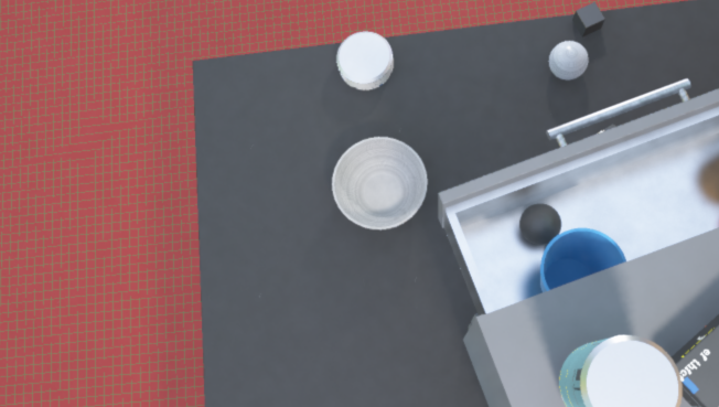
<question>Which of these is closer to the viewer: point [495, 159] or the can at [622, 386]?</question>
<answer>The can at [622, 386] is in front.</answer>
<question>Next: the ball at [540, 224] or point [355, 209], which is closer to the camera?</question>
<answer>The ball at [540, 224] is nearer.</answer>
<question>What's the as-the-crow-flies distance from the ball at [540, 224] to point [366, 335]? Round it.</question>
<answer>Approximately 39 centimetres.</answer>
